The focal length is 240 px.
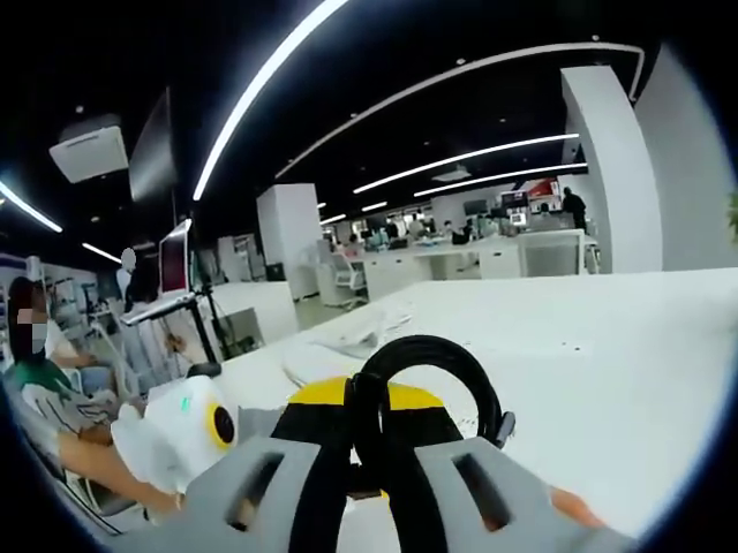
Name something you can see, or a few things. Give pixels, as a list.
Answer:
- black cable [427,375]
- bench [600,357]
- seated person [40,369]

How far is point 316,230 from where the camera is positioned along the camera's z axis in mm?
4822

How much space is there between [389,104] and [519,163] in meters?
3.540

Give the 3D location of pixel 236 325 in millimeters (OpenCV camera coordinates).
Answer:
(-1126, 432, 1863)

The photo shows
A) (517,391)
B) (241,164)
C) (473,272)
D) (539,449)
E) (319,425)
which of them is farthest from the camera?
(241,164)

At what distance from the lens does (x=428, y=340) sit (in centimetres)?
12.7

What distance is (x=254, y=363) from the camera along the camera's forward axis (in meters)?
0.539

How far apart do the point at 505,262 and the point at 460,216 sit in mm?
3122

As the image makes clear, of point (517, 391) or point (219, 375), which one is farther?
point (219, 375)

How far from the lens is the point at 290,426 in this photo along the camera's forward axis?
6.7 cm

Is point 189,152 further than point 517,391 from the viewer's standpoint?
Yes

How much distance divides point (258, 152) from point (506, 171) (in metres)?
4.957

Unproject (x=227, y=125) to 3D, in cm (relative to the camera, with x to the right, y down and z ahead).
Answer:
(-155.7, -168.6, 200.2)

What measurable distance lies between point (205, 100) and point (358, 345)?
290.1cm

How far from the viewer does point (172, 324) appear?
3.356ft

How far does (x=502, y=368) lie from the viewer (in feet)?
1.107

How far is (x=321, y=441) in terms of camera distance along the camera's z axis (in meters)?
0.064

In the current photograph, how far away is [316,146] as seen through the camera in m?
3.307
